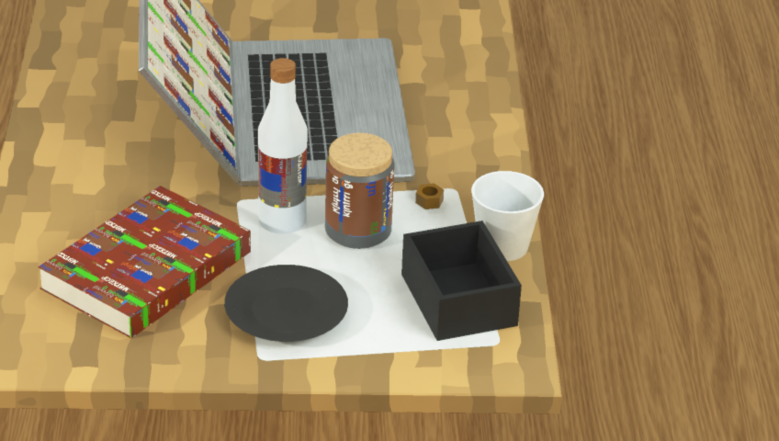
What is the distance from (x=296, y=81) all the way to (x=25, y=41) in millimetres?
1366

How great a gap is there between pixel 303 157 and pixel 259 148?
0.055 metres

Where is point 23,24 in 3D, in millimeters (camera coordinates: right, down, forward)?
(-731, -392, 4141)

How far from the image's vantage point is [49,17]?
3005mm

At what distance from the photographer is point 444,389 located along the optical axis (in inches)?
93.52

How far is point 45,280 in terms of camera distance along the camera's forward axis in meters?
2.486

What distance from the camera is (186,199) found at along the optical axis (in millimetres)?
2599

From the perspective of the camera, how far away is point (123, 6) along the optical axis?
303.7 cm

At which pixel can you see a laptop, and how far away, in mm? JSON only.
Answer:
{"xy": [239, 84], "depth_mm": 2856}

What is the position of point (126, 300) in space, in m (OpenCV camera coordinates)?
(-0.309, 0.094, 2.432)

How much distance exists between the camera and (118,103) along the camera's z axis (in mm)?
2831

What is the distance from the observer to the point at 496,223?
253.0 centimetres

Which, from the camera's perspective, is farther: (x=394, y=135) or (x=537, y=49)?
(x=537, y=49)

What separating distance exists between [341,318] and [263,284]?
0.386 ft

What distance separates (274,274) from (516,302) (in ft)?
0.985

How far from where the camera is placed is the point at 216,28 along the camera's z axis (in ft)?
9.547

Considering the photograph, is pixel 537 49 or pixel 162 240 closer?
pixel 162 240

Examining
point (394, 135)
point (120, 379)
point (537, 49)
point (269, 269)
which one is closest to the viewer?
point (120, 379)

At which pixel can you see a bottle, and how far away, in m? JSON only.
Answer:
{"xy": [282, 155], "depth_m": 2.533}
